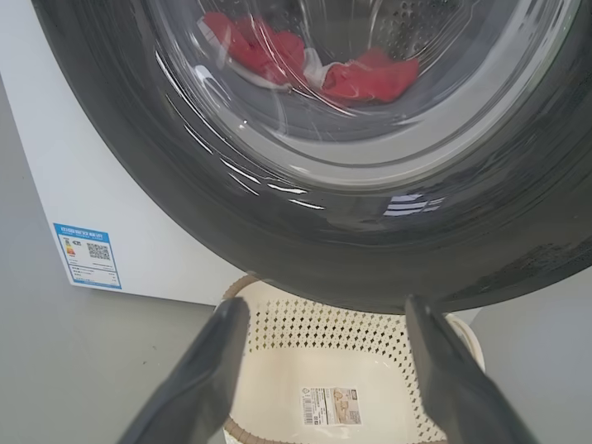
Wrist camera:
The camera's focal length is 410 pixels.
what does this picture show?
a front-loading washing machine with red and white fabric inside, and a cream basket below it between two gripper fingers.

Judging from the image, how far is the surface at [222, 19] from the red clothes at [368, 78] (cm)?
15.4 cm

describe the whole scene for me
a white washing machine with a big dark round door fills the top of the view, and some red and white fabric is visible through the glass. a blue and white label with a qr code is stuck on the machine's front at the left. below is a cream basket with small holes and a sticker inside, with two blurry gripper fingers in front of it.

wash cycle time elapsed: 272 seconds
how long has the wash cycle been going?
272 seconds

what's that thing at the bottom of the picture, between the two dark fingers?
a cream basket with holes

